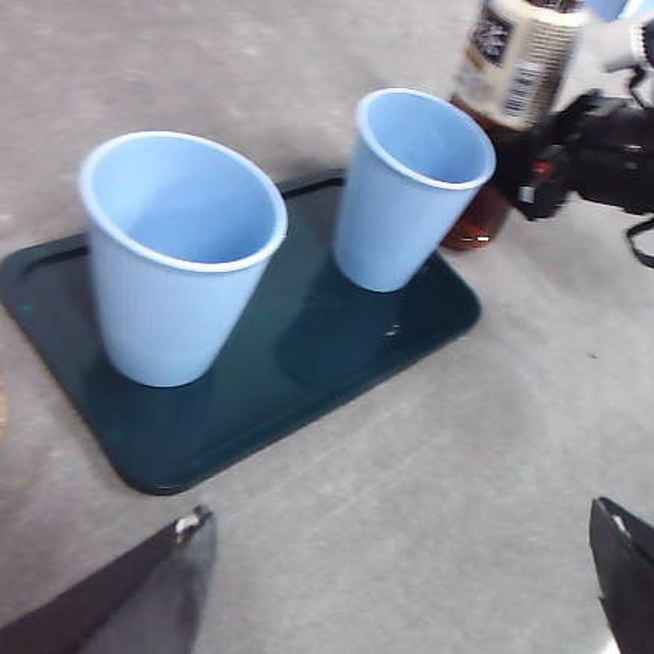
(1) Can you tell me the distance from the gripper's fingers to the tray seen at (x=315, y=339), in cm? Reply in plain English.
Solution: Looks like 30.4 cm.
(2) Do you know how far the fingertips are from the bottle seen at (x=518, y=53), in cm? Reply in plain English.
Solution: I'd put it at 36.2 cm.
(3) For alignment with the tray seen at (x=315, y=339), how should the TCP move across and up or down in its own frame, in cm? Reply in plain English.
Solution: Move the gripper 5.7 cm to the left and 6.4 cm down.
